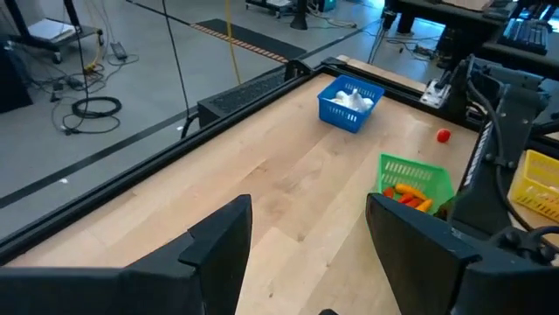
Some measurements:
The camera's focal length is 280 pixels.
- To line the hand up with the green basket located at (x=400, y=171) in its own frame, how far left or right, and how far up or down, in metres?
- Aligning the claw with the green basket located at (x=400, y=171) in gripper coordinates takes 0.193 metres to the right and 0.128 metres down.
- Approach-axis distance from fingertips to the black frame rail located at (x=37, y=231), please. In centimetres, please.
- The black frame rail located at (x=37, y=231): 19.4 centimetres.
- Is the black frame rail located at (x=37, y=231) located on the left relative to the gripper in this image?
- yes
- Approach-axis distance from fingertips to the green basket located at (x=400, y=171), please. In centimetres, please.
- 35.6 centimetres forward.
